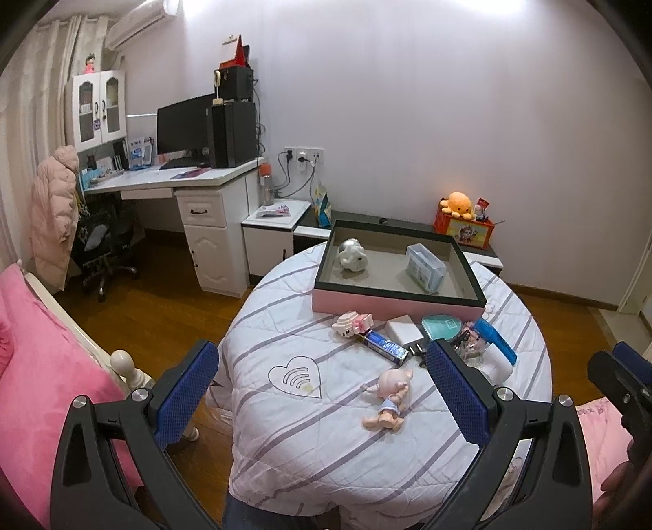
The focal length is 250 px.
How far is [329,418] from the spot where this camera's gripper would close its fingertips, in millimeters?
181

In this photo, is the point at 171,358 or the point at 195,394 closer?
the point at 195,394

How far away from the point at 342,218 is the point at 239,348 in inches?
48.57

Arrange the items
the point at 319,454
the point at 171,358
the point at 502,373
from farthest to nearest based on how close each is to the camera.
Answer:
the point at 171,358 > the point at 502,373 > the point at 319,454

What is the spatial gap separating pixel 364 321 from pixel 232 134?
4.028 ft

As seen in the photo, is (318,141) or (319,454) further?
(318,141)

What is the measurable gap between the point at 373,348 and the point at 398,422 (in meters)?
0.120

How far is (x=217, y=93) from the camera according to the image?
1023mm

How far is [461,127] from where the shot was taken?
111.2cm

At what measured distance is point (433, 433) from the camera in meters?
0.225

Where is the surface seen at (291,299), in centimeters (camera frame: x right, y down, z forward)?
(-4.7, 5.2, 41.9)

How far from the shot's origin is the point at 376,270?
1.615 feet

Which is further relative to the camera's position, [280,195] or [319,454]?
[280,195]

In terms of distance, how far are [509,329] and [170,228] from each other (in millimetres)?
2450

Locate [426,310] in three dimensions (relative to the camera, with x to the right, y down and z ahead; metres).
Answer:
(0.164, 0.065, 0.359)

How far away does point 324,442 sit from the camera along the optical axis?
0.736 ft

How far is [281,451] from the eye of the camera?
0.717ft

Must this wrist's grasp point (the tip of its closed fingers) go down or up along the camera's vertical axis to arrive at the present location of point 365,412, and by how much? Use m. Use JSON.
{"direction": "down", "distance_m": 0.134}

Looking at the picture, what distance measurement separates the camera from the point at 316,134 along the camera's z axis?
134.7cm

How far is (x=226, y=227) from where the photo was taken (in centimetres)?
120.0

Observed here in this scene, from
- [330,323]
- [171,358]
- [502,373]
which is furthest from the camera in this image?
[171,358]

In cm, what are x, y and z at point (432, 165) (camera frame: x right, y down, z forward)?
(66.3, -60.6, 128.8)

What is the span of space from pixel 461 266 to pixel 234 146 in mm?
1222

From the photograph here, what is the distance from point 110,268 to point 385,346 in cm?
208.2

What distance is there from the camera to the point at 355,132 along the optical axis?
129.2cm

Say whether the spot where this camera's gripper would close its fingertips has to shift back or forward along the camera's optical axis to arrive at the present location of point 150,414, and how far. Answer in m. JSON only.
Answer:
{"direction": "back", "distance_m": 0.075}

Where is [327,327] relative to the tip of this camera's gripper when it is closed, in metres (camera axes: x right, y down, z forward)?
(0.011, 0.055, 0.239)
